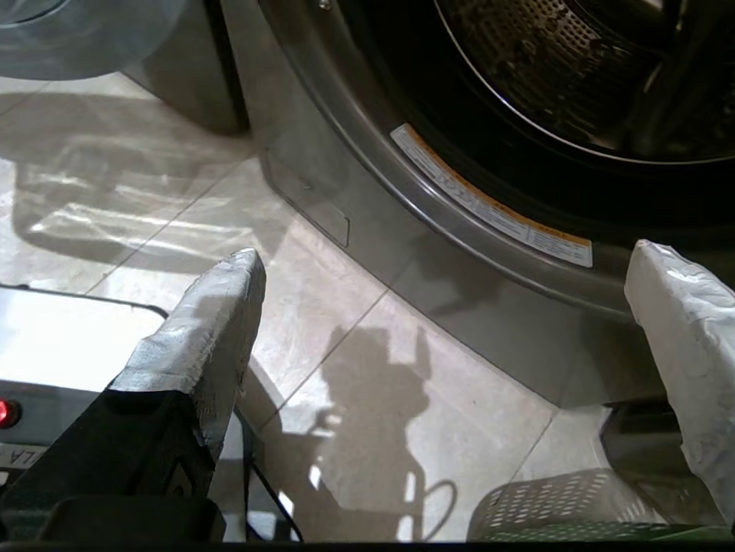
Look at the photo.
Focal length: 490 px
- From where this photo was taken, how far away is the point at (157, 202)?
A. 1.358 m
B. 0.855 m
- B
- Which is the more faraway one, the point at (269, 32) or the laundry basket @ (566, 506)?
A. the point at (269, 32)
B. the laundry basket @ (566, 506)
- B
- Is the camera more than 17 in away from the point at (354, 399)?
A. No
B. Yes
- B
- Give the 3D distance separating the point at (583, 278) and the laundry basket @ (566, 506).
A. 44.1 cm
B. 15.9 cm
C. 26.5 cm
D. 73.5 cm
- A
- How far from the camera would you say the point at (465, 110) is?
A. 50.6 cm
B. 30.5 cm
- A
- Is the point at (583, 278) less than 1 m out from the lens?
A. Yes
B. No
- A
